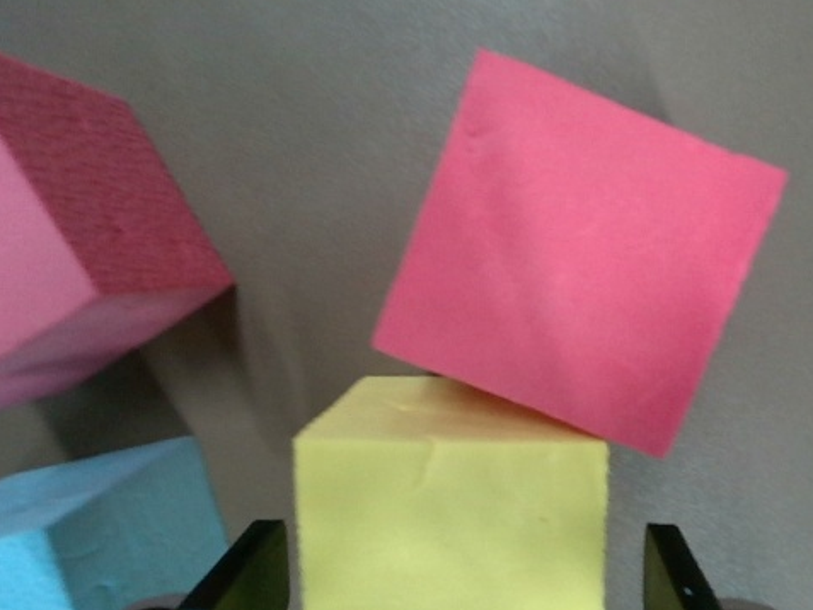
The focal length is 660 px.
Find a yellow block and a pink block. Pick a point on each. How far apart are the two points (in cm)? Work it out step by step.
Yellow block: at (454, 505), depth: about 13.1 cm
Pink block: at (587, 239), depth: about 12.2 cm
Gap in the image plane: about 5.7 cm
Depth gap = 13.1 - 12.2 = 0.9 cm
Distance = sqrt(gap in the image plane^2 + depth gap^2) = sqrt(5.7^2 + 0.9^2) = 5.8 cm
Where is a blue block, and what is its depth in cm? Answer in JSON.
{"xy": [70, 542], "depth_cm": 13.9}
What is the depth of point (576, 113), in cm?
12.0
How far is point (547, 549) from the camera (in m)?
0.13
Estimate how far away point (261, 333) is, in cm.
18.9
